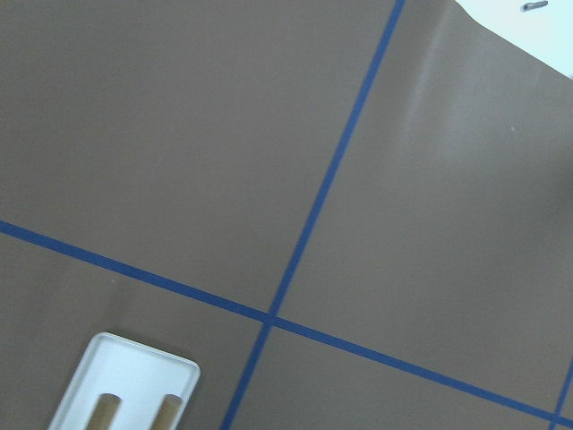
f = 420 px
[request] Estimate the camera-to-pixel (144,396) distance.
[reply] approx. 15.6 in
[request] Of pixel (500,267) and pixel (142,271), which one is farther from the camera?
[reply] pixel (500,267)
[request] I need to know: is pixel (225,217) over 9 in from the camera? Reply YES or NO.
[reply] YES
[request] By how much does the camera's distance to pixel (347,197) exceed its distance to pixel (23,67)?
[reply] approx. 3.4 in
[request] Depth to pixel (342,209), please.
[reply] approx. 17.5 in
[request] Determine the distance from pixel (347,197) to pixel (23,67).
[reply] approx. 12.8 in
